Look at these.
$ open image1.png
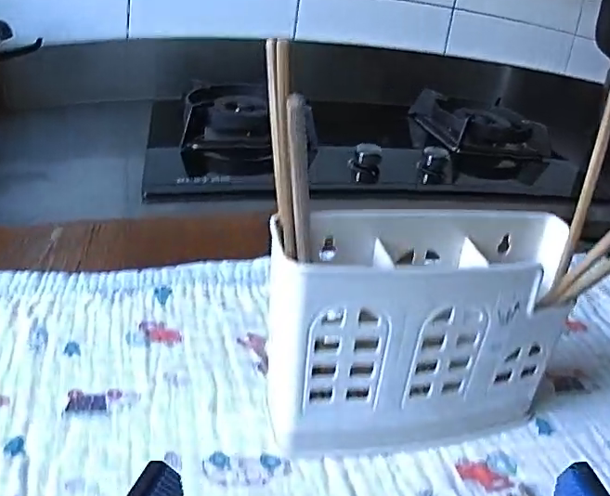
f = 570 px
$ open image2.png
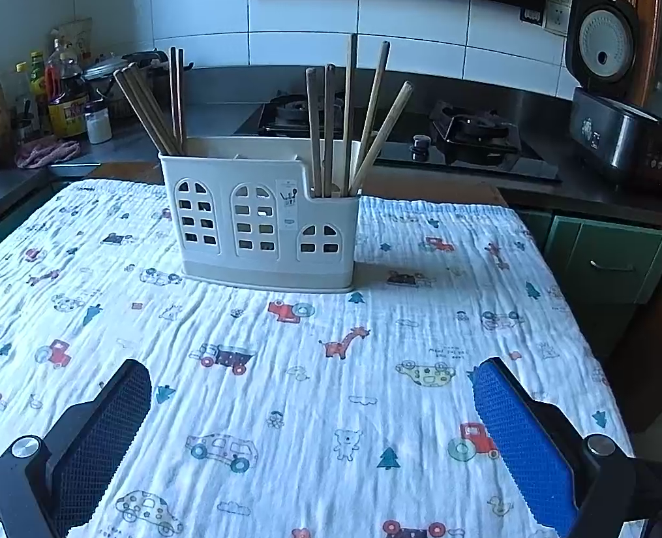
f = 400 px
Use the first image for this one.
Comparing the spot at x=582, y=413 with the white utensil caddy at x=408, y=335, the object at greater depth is the spot at x=582, y=413.
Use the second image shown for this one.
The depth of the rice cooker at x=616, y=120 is 73 centimeters.
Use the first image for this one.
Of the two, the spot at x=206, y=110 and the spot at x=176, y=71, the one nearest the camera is the spot at x=206, y=110.
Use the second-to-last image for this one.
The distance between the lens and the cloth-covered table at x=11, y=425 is 35 centimeters.
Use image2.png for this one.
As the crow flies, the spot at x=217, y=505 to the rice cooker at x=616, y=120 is 103 centimeters.
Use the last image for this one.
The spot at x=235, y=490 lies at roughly 24 centimeters from the camera.
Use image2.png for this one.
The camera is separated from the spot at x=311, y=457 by 27 centimeters.
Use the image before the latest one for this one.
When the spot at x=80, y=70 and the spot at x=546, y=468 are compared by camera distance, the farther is the spot at x=80, y=70.
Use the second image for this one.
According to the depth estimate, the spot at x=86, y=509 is 6 centimeters from the camera.
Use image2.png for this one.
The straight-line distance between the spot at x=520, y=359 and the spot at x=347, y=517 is 22 centimeters.
